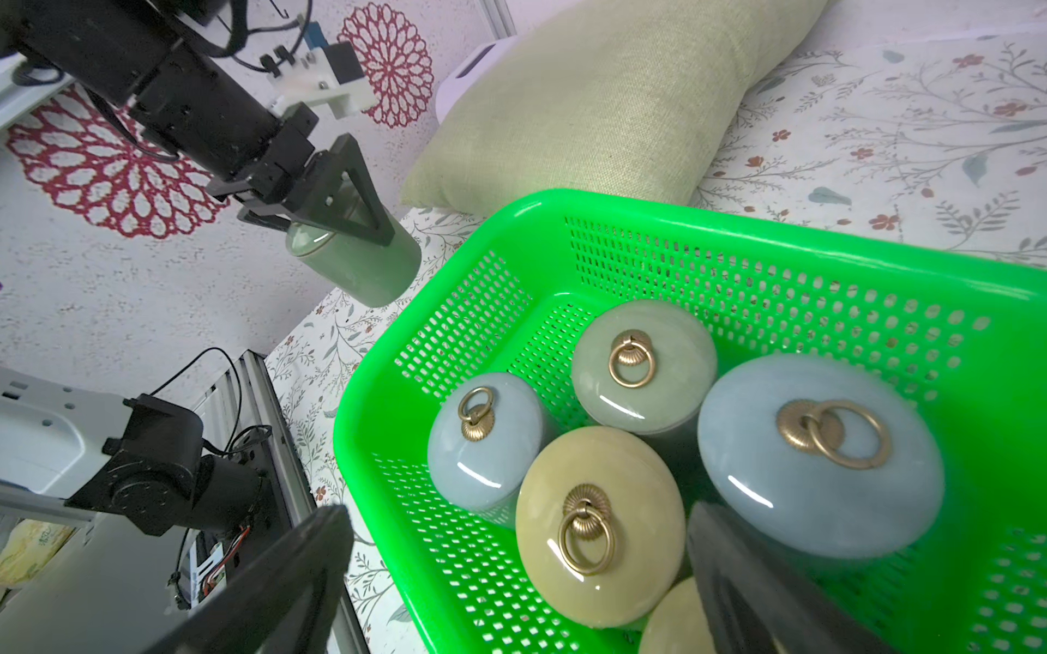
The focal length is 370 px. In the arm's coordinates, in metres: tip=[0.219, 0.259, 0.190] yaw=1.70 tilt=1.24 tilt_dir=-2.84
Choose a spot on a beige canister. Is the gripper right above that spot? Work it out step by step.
Beige canister: at (601, 527)
Going straight down, the gripper lands at: (608, 582)
Error right in the image ≈ 0.001 m
Error up in the image ≈ 0.019 m
Image right, in the arm's axes = (cos(yaw), sin(yaw)) = (cos(1.70), sin(1.70)) = (-0.129, 0.992)
Image up, in the arm's axes = (-sin(yaw), cos(yaw)) = (-0.992, -0.129)
Move = error right * image right + error up * image up = 0.001 * (-0.129, 0.992) + 0.019 * (-0.992, -0.129) = (-0.019, -0.001) m
New position = tip + move = (0.219, 0.259) + (-0.019, -0.001) = (0.200, 0.258) m
Length of the move = sqrt((-0.019)^2 + (-0.001)^2) = 0.019 m
Lined up (within 0.02 m)? 0.019 < 0.02, so yes
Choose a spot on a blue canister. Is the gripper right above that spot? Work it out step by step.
Blue canister: at (488, 447)
Going straight down, the gripper lands at: (608, 582)
Error right in the image ≈ -0.060 m
Error up in the image ≈ 0.064 m
Image right, in the arm's axes = (cos(yaw), sin(yaw)) = (cos(1.70), sin(1.70)) = (-0.129, 0.992)
Image up, in the arm's axes = (-sin(yaw), cos(yaw)) = (-0.992, -0.129)
Move = error right * image right + error up * image up = -0.060 * (-0.129, 0.992) + 0.064 * (-0.992, -0.129) = (-0.056, -0.068) m
New position = tip + move = (0.219, 0.259) + (-0.056, -0.068) = (0.163, 0.191) m
Length of the move = sqrt((-0.056)^2 + (-0.068)^2) = 0.088 m
Lined up (within 0.02 m)? 0.088 >= 0.02, so no
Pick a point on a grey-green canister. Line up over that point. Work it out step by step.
Grey-green canister: at (643, 365)
Going straight down, the gripper lands at: (608, 582)
Error right in the image ≈ 0.034 m
Error up in the image ≈ 0.089 m
Image right, in the arm's axes = (cos(yaw), sin(yaw)) = (cos(1.70), sin(1.70)) = (-0.129, 0.992)
Image up, in the arm's axes = (-sin(yaw), cos(yaw)) = (-0.992, -0.129)
Move = error right * image right + error up * image up = 0.034 * (-0.129, 0.992) + 0.089 * (-0.992, -0.129) = (-0.093, 0.022) m
New position = tip + move = (0.219, 0.259) + (-0.093, 0.022) = (0.126, 0.281) m
Length of the move = sqrt((-0.093)^2 + 0.022^2) = 0.096 m
Lined up already (within 0.02 m)? 0.096 >= 0.02, so no
